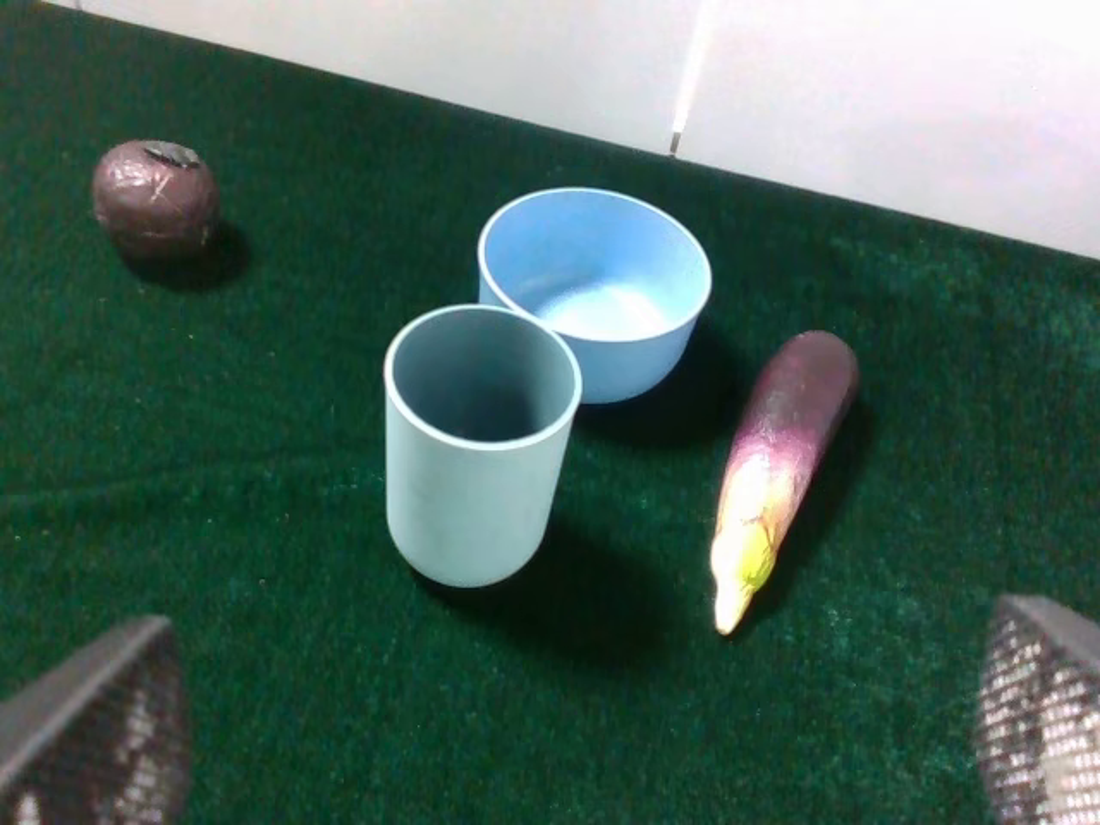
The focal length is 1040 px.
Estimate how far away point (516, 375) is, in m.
0.43
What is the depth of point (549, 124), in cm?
70.0
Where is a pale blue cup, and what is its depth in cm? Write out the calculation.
Position in the image: (590, 262)
Opposite edges: (515, 199), (679, 358)
Size in the image = sqrt((679 - 515)^2 + (358 - 199)^2) = 228 px
Actual size ≈ 11.6 cm
Distance = focal length * actual size / size in the image = 1040 * 11.6 / 228 = 52.9 cm
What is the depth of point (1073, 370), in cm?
58.1
